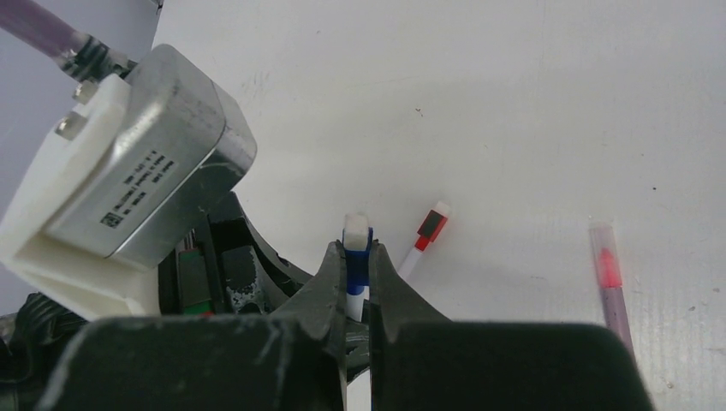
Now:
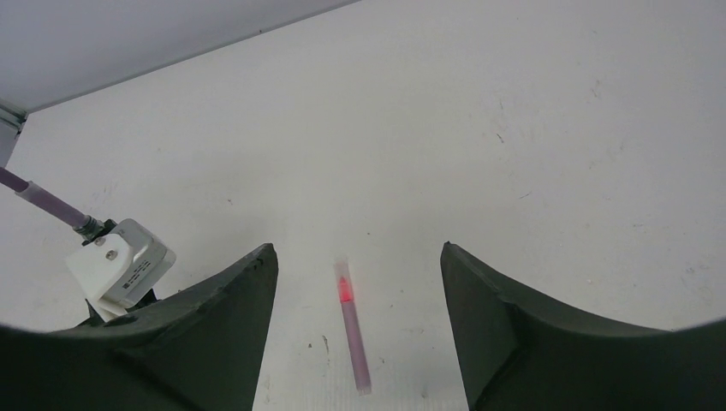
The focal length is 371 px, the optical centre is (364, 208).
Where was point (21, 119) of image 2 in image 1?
out of view
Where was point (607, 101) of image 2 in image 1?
out of view
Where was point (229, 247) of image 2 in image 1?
[418, 175]
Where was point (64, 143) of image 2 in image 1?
[206, 20]
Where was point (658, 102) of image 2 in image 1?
out of view
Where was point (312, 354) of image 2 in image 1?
hidden
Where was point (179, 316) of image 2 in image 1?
on the gripper
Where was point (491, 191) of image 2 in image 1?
out of view
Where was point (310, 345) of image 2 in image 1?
hidden
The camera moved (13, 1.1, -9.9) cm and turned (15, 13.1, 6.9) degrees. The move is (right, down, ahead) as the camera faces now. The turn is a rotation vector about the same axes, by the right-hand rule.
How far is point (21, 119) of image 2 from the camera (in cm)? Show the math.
Match in image 1: out of view, so can't triangulate
Estimated depth ≈ 74.7 cm
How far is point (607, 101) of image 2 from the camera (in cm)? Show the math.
Match in image 1: out of view, so can't triangulate
Estimated depth ≈ 35.9 cm
